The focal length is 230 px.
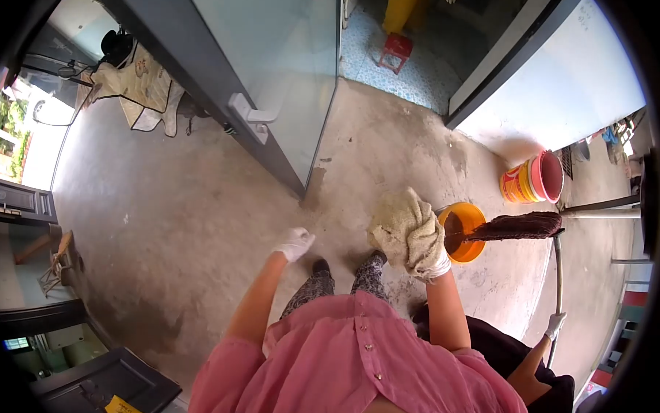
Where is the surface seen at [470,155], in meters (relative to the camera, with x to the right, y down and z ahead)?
(1.066, -0.374, 1.426)

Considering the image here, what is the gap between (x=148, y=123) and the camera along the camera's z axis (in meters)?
0.81

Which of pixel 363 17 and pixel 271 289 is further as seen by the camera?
pixel 363 17

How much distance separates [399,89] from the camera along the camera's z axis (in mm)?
1467

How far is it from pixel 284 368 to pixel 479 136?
5.882 feet

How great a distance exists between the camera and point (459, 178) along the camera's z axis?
55.08 inches

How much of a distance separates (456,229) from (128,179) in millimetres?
2487

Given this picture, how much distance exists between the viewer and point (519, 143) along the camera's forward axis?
115.4cm

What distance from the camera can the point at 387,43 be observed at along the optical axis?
125.1 centimetres

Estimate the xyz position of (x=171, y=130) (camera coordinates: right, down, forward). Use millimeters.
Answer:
(-1020, -494, 1125)

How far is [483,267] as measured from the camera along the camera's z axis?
51.68 inches

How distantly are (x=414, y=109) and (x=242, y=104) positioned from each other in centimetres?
147.4

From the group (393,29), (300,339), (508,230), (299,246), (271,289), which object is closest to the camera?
(300,339)

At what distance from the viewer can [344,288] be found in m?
1.26

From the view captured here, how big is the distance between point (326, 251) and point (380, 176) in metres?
0.57

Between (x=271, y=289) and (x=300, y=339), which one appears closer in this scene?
(x=300, y=339)

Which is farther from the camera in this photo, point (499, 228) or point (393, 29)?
point (393, 29)

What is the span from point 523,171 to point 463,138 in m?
0.55

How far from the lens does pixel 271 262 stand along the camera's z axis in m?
0.44

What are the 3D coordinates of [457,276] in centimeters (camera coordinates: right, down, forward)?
(90.6, 49.3, 134.9)

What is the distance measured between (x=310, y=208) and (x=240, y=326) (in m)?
1.03

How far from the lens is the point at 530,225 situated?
0.56 meters

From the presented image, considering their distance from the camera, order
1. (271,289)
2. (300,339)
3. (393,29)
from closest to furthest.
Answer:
(300,339) → (271,289) → (393,29)
